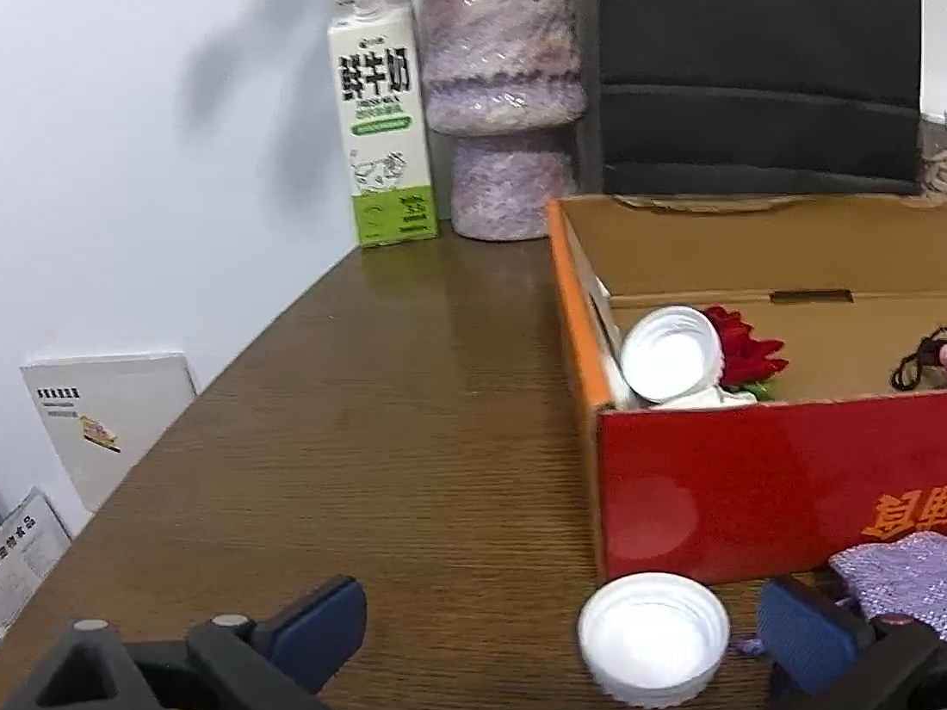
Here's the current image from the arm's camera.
Edge to edge, how wide is the white round cap @ column 652, row 634?
Answer:
4 centimetres.
Is the white round cap @ column 652, row 634 or the white lid @ column 671, row 350 the nearer one?
Answer:
The white round cap.
Check which of the milk carton @ column 374, row 24 and the cardboard box @ column 757, row 490 is farther from the camera.
Answer:
The milk carton.
